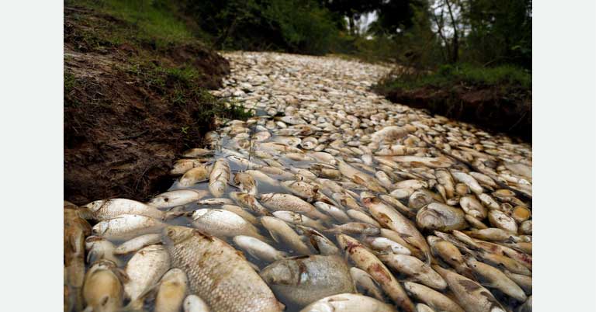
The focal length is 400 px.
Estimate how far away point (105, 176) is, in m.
1.423
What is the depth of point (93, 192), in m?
1.371
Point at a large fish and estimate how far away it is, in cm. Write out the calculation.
Pixel: (308, 278)
Endpoints: (262, 278), (351, 277)
Apparent size = √((351 - 262)² + (278 - 277)²) = 89 px
Physical size ≈ 25.0 cm
Depth = focal length · physical size / apparent size = 400 · 25.0 / 89 = 112.4 cm
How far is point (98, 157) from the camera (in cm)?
147.0
